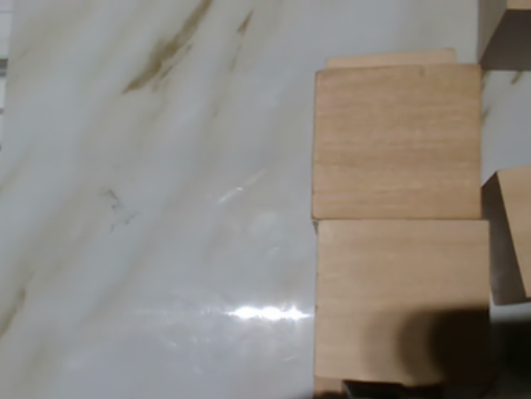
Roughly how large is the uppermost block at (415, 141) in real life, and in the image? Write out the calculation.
Actual span ≈ 4.9 cm
Edge pixels: (315, 141), (479, 141)
Span in pixels = 479 - 315 = 164 px
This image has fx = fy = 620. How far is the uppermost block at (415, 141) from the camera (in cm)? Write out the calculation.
Distance from the camera = focal length · actual span / span in pixels = 620 · 4.9 / 164 = 18.5 cm
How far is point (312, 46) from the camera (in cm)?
29.9
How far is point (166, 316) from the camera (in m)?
0.291
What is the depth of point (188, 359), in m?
0.287
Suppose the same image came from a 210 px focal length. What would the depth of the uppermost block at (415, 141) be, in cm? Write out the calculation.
Distance from the camera = focal length · actual span / span in pixels = 210 · 4.9 / 164 = 6.3 cm
